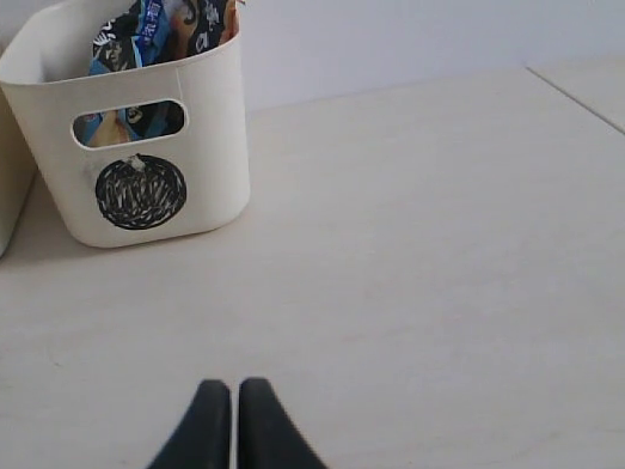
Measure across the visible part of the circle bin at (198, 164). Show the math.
Physical span ~ 16.0 cm
Opposite edges: (22, 128), (244, 113)
Span in pixels = sqrt((244 - 22)**2 + (128 - 113)**2) = 223 px
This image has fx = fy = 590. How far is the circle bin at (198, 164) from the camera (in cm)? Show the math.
Distance from the camera = focal length * physical span / span in pixels = 590 * 16.0 / 223 = 42.3 cm
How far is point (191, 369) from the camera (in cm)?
36.5
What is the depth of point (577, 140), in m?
0.518
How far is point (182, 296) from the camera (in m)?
0.423
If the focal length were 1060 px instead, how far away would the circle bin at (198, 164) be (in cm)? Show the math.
Distance from the camera = focal length * physical span / span in pixels = 1060 * 16.0 / 223 = 76.1 cm
